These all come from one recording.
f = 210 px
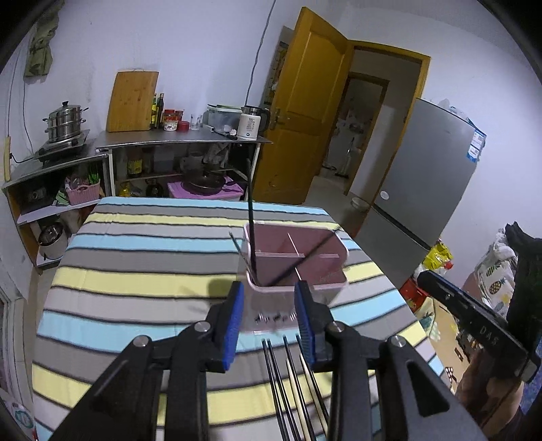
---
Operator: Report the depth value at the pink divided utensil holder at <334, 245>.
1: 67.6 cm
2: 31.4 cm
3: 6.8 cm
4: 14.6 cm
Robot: 2
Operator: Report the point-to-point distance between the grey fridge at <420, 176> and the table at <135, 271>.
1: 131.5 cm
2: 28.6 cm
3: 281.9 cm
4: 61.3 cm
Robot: 1
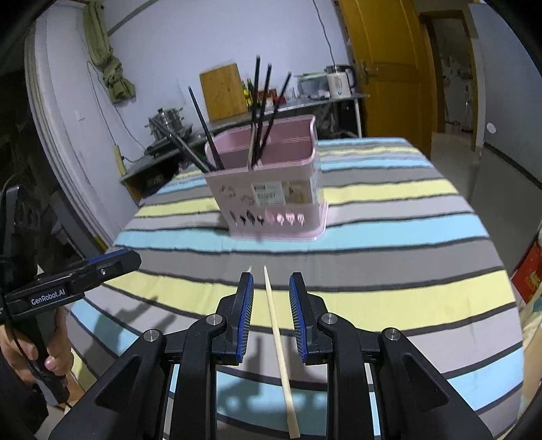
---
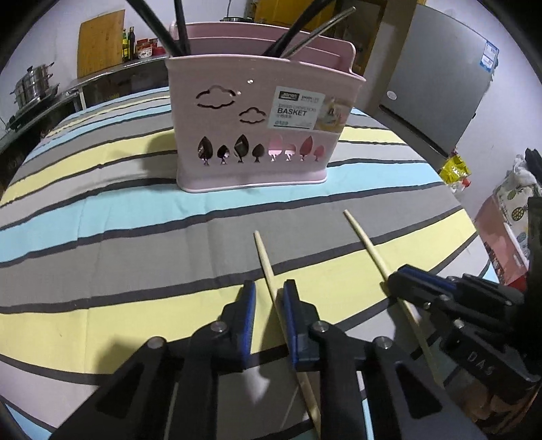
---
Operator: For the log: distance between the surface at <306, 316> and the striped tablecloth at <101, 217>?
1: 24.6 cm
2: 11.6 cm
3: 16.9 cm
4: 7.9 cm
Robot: 3
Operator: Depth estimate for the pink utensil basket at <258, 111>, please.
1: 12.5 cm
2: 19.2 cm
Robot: 1
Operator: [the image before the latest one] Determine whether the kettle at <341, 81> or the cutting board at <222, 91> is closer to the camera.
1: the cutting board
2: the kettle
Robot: 2
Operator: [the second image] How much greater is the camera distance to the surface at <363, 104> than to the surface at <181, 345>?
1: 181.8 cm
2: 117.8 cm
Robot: 2
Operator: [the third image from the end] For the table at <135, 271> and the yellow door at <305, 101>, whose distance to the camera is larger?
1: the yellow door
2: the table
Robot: 1
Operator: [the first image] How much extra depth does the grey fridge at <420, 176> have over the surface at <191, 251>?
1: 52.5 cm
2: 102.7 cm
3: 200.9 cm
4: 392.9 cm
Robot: 1
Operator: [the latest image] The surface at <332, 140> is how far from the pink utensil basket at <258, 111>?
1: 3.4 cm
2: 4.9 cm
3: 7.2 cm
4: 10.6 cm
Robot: 3
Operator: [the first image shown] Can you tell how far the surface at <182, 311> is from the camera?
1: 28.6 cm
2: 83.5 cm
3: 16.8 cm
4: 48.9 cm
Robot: 1
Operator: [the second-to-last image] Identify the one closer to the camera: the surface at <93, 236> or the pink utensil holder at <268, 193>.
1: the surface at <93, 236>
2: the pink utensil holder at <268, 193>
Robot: 2
